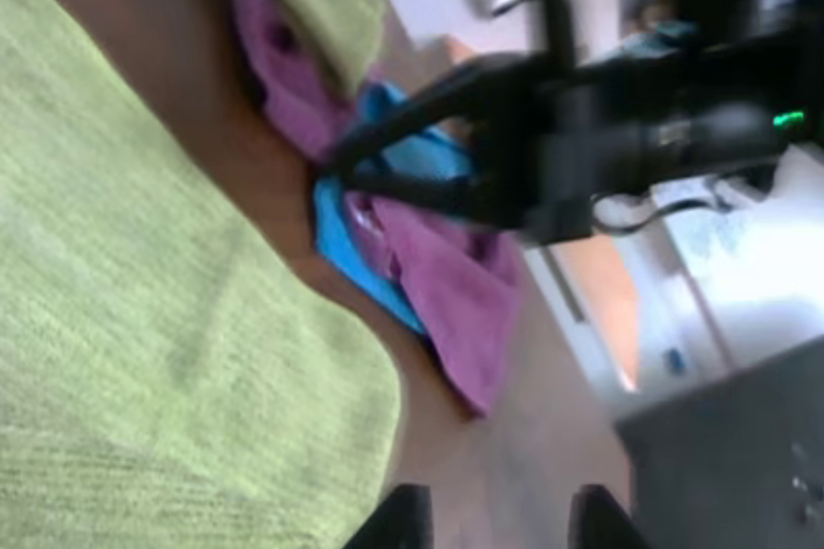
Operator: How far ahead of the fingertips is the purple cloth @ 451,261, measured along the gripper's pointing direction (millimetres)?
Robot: 421 millimetres
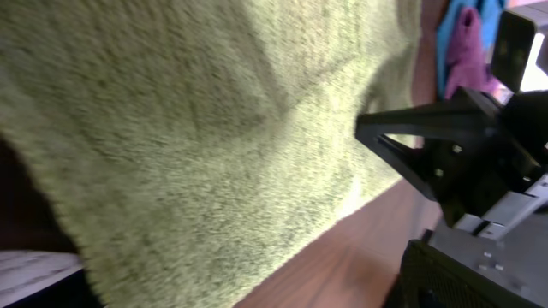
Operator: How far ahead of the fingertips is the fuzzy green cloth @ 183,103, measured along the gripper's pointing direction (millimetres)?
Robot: 21 millimetres
